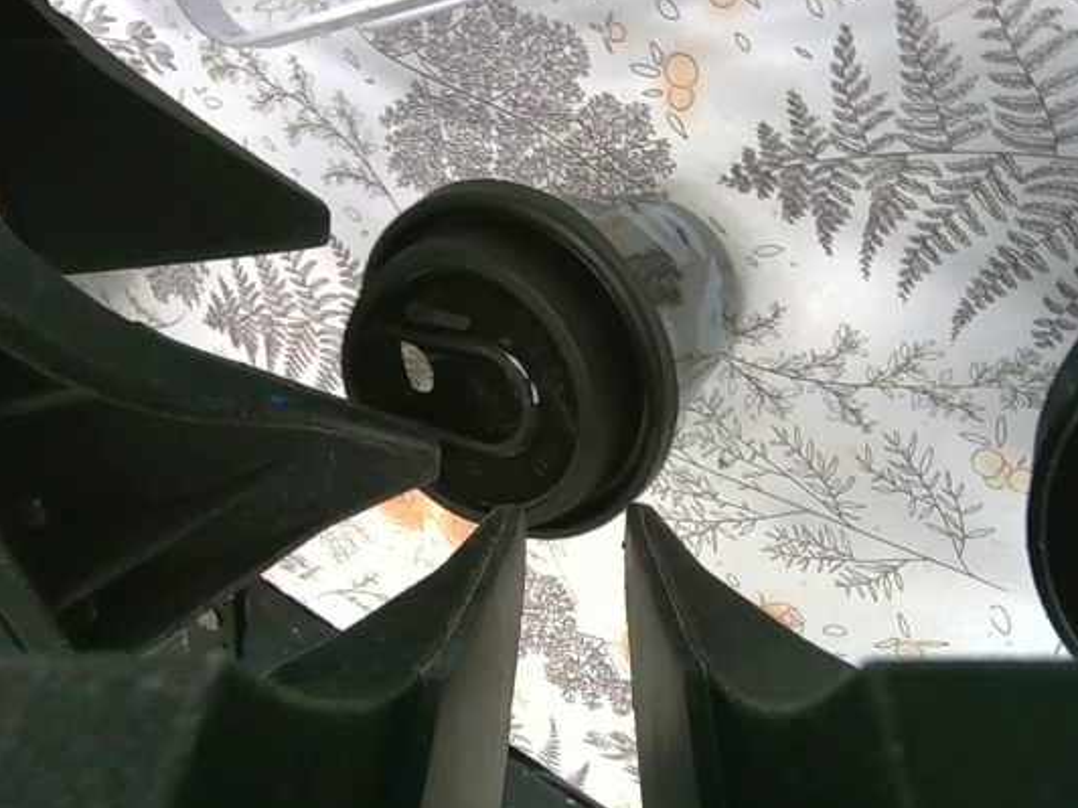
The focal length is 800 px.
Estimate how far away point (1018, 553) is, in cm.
24.2
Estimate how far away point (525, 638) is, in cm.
37.0
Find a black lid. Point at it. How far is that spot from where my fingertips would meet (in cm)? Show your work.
Where the fingertips would meet: at (572, 522), depth ≈ 14.9 cm
Black lid: at (487, 339), depth ≈ 17.7 cm
Ahead = object depth − fingertip depth = 17.7 − 14.9 = 2.8 cm
Right of the fingertips ≈ -1.9 cm
Down from the fingertips ≈ -3.7 cm
Total distance = √(ahead² + right² + down²) = √(2.8² + (-1.9)² + (-3.7)²) = 5.0 cm
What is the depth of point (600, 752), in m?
0.373
